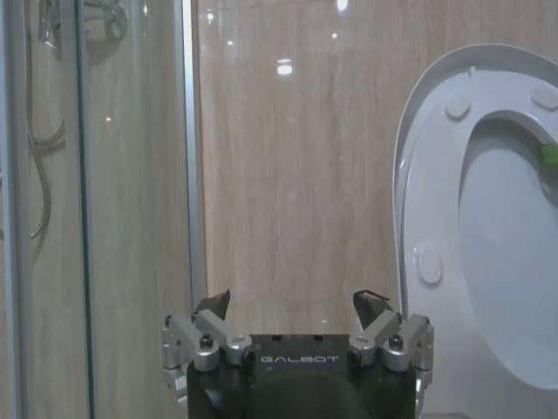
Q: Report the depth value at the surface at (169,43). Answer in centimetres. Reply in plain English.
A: The camera sees the surface at (169,43) at a depth of 68 cm.
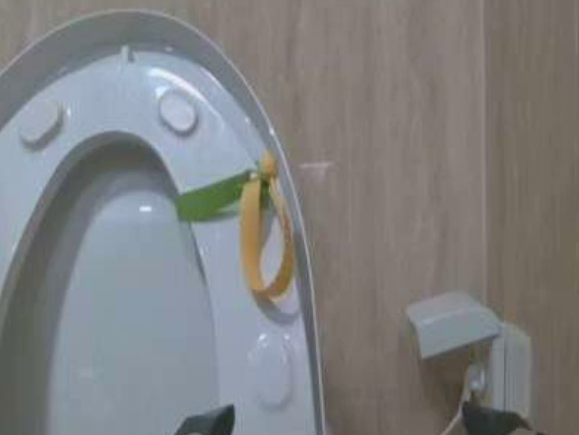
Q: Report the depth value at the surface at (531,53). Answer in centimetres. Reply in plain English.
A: The camera sees the surface at (531,53) at a depth of 61 cm.
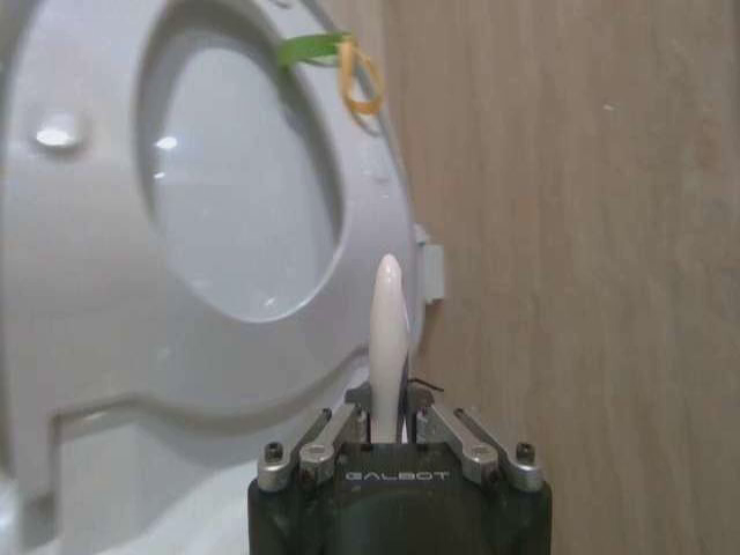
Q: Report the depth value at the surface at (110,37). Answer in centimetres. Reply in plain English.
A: The camera sees the surface at (110,37) at a depth of 33 cm.
